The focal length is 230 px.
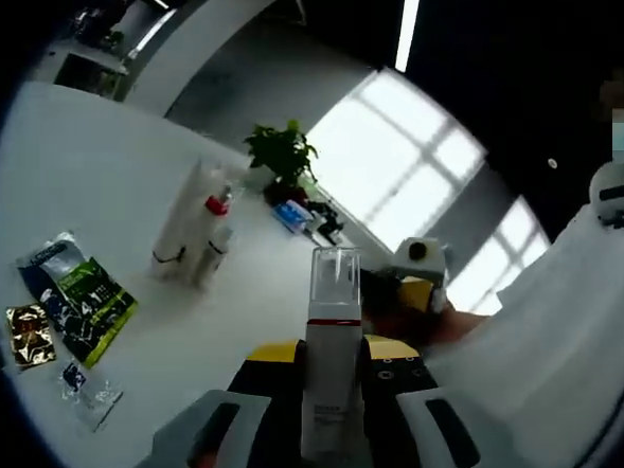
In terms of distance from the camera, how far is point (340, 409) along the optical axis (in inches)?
3.45

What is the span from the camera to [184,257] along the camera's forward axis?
0.973ft

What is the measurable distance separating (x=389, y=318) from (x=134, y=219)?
42.3 cm

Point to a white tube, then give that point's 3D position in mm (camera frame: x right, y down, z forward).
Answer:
(179, 221), at (-161, -16, 239)

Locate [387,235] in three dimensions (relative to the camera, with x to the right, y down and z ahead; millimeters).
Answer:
(803, 13, 2309)

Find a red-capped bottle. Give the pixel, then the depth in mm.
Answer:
(212, 223), 286 mm

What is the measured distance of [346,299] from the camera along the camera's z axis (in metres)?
0.109

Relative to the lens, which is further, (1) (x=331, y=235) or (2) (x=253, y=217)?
(1) (x=331, y=235)

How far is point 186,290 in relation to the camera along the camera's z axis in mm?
290

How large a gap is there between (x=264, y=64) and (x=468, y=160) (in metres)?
2.808

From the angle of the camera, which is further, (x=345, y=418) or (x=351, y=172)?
(x=351, y=172)

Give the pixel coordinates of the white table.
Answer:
(91,174)

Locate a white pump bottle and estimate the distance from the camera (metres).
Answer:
[333, 301], 0.109 metres

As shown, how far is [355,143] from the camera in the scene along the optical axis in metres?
2.282

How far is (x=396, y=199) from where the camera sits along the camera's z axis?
7.355 ft

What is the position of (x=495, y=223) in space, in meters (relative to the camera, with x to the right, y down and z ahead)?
(2.090, -0.145, 1.940)

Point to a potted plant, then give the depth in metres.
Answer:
(282, 153), 0.979 metres

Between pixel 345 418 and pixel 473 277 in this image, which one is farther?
pixel 473 277

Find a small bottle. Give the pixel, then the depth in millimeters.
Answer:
[218,250], 290 millimeters

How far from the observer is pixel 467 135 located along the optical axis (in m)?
1.943

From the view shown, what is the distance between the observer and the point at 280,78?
231.1 cm

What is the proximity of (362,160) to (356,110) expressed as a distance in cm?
61.3

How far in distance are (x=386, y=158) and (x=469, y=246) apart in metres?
1.359
